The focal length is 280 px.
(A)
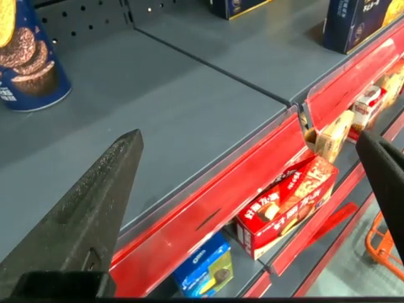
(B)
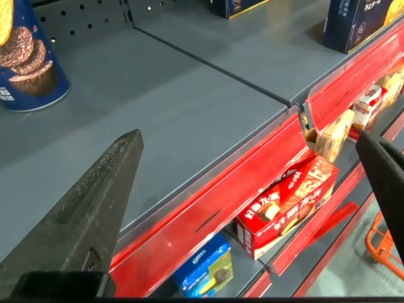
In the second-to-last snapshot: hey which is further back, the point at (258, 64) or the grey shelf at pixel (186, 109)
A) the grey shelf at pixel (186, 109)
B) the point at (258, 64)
B
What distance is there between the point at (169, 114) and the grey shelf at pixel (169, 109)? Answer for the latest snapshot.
0.7 centimetres
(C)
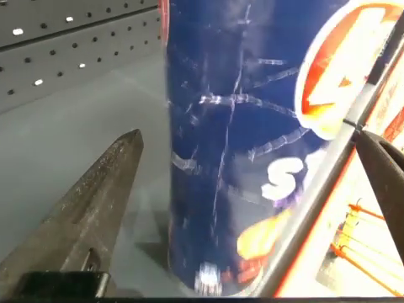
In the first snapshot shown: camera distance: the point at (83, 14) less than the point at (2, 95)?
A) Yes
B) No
B
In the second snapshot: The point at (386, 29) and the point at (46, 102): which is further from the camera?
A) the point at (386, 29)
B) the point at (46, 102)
A
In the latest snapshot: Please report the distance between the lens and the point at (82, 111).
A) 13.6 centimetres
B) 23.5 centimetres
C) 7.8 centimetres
B
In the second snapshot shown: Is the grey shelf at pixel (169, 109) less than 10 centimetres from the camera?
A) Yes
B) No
B
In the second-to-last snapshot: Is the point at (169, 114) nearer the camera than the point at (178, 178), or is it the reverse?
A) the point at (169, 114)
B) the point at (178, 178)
B
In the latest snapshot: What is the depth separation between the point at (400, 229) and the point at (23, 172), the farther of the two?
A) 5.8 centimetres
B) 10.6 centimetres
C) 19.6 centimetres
B
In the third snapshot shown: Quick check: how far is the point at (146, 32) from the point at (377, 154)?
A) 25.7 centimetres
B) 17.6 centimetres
A
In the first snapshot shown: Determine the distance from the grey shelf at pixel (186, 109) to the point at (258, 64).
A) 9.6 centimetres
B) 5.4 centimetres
A
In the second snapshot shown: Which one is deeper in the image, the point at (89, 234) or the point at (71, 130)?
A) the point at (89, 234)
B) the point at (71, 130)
B
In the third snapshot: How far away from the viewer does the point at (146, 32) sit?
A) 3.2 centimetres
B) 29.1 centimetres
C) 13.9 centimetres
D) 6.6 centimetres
B
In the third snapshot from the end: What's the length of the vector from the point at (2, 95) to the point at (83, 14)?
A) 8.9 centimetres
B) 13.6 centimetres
B
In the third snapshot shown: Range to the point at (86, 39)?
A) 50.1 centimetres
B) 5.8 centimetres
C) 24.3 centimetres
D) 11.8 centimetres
C
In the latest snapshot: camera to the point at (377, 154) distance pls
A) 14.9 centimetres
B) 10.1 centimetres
B
